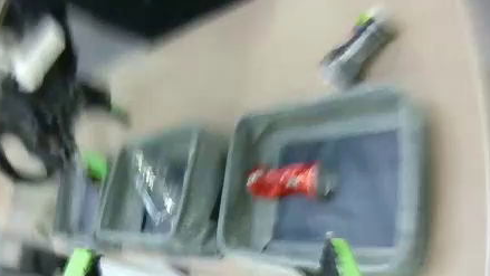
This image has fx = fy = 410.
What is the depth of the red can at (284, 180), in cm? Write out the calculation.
Real size ≈ 12.8 cm
Edges: (247, 182), (331, 179)
Apparent size = √((331 − 247)² + (182 − 179)²) = 84 px
Distance from the camera = focal length × real size ÷ apparent size = 410 × 12.8 ÷ 84 = 62.5 cm
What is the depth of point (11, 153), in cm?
220.1
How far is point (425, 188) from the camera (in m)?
0.454
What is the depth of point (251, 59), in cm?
77.4
